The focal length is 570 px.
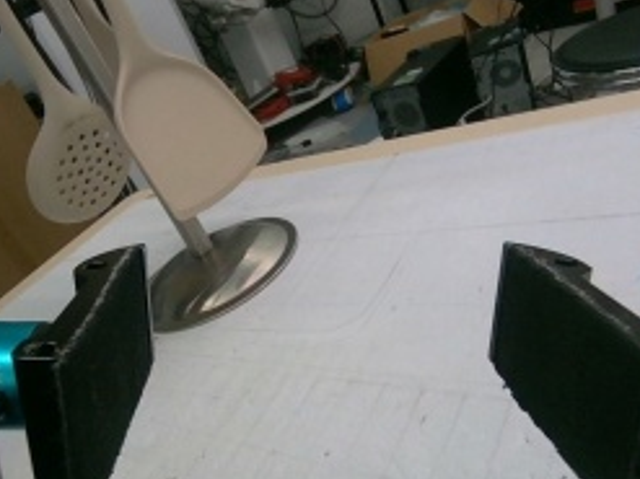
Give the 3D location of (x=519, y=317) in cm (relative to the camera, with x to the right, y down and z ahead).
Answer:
(3.3, 1.3, 9.7)

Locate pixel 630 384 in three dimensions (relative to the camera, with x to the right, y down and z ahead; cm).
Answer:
(3.7, 1.7, 7.0)

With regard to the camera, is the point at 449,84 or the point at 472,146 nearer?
the point at 472,146

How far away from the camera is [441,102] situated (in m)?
1.841

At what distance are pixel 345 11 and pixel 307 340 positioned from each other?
11.720 ft

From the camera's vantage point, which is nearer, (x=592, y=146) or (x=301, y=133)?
(x=592, y=146)

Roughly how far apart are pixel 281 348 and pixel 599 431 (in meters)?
0.259

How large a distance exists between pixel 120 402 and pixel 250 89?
11.497 ft

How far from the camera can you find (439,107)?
1.834 metres

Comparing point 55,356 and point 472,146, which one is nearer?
point 55,356

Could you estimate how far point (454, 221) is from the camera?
36.9 centimetres

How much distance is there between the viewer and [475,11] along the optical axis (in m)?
2.645

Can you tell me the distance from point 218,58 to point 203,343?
10.705 ft

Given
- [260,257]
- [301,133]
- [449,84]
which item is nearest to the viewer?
[260,257]

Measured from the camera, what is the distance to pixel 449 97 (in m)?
1.872

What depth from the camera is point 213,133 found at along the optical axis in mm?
387

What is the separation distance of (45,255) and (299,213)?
74.11 inches

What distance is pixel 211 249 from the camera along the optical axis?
1.493 feet

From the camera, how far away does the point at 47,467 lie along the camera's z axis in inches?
2.58

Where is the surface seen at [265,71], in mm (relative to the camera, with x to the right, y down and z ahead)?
(-326, -986, 3318)

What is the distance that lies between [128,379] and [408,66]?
1.967m

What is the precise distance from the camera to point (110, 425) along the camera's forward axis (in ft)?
0.256

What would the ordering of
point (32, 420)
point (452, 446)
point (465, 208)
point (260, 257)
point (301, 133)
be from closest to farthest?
point (32, 420)
point (452, 446)
point (465, 208)
point (260, 257)
point (301, 133)
